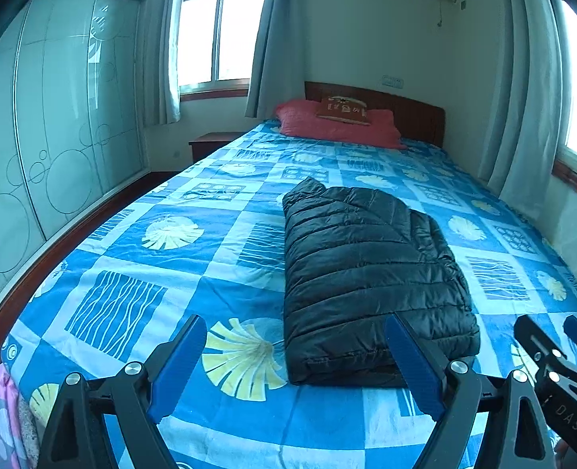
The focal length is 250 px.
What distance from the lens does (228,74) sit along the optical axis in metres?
1.801

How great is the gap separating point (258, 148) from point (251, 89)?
2.921ft

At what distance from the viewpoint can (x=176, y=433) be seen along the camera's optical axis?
16.9 cm

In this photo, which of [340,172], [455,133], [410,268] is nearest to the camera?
[410,268]

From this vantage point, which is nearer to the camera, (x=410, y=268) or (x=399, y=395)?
(x=399, y=395)

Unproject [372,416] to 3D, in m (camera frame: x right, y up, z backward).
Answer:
(0.089, -0.194, -0.196)

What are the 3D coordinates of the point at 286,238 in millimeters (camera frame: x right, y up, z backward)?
(-4, -7, -420)

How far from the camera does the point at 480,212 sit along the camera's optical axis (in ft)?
2.254

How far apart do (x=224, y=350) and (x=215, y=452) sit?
0.132m

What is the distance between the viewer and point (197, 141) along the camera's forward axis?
1.709 metres

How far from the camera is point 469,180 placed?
1.021 metres

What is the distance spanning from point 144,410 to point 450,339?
0.897 feet

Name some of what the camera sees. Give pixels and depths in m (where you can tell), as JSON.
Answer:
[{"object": "blue patterned bed", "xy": [165, 288], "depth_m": 0.346}, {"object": "black quilted puffer jacket", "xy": [368, 272], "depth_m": 0.274}, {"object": "glass-door wardrobe", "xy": [34, 152]}, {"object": "nightstand", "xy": [209, 142], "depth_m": 1.694}]

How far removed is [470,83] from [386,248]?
1.668 m

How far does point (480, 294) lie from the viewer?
1.188 ft

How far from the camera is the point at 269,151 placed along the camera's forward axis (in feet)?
3.527

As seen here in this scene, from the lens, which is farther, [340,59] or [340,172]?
[340,59]

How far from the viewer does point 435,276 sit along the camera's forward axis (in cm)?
26.5
